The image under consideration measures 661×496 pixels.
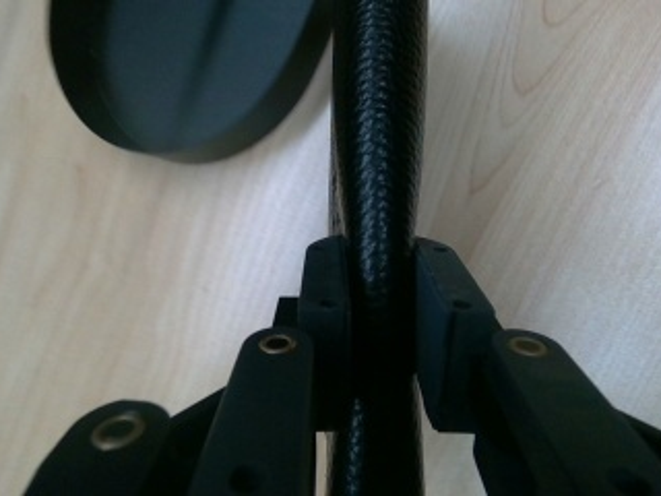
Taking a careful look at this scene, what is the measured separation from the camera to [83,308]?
27.3 cm

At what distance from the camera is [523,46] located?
0.19m

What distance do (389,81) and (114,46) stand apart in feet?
0.75

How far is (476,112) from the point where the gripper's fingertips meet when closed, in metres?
0.12

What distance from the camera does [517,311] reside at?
0.19 metres

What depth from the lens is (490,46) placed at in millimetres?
195

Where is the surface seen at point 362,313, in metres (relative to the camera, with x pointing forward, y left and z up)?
(0.096, -0.007, -0.014)

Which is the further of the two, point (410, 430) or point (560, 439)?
point (410, 430)

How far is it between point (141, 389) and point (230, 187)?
13.0cm

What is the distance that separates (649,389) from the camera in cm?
17.7

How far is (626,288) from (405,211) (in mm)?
132

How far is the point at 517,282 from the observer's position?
0.19 meters

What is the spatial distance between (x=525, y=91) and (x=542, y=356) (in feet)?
0.51

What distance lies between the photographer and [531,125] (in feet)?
0.62

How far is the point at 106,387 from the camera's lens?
0.880 feet

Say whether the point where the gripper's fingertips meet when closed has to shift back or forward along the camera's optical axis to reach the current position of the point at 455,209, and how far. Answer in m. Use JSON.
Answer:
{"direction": "forward", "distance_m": 0.089}

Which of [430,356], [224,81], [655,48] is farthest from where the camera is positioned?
[224,81]

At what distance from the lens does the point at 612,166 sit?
0.593 ft

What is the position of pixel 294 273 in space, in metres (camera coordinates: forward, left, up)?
(0.227, 0.018, -0.013)

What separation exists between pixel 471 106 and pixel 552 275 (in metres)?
0.08

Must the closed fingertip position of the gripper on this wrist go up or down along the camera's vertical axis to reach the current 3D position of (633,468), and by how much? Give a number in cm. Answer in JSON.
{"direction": "down", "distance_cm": 1.7}

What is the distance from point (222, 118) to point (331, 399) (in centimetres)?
19.5

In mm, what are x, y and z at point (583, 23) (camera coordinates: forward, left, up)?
(183, -105, 93)

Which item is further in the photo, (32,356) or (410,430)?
(32,356)

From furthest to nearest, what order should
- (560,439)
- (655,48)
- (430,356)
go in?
(655,48) → (430,356) → (560,439)

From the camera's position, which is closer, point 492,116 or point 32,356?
point 492,116

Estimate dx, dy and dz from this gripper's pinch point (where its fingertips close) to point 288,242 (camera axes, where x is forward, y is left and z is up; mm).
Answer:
(116, 32, 9)
